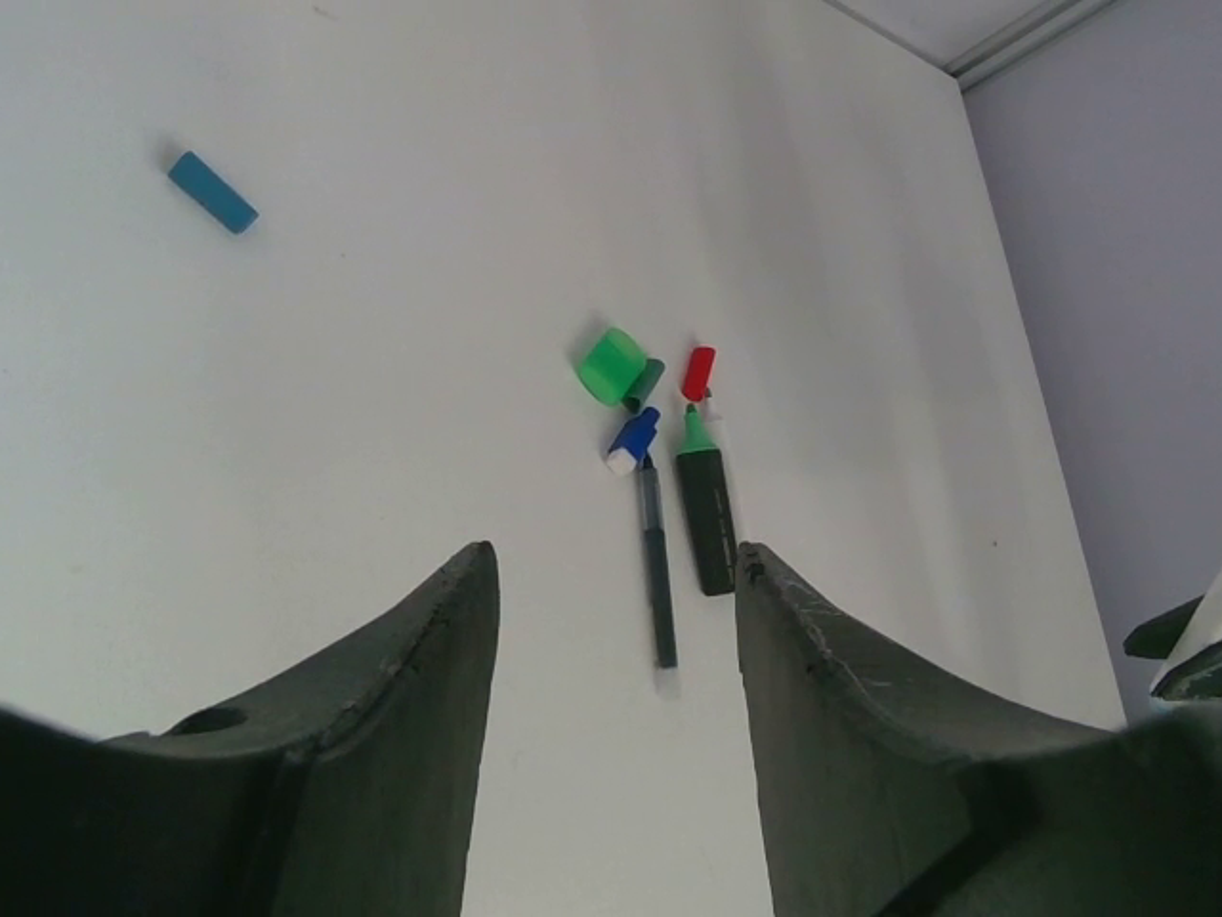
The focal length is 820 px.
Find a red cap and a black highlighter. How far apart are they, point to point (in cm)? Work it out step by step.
Red cap: pixel (695, 381), depth ~ 43.9 cm
Black highlighter: pixel (701, 476), depth ~ 41.4 cm
Offset in the image plane ~ 5.0 cm
Depth offset = 43.9 - 41.4 = 2.5 cm
Distance = sqrt(offset in the image plane**2 + depth offset**2) = sqrt(5.0**2 + 2.5**2) = 5.6 cm
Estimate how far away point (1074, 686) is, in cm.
65.4
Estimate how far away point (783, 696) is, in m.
0.10
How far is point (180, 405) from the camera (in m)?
0.28
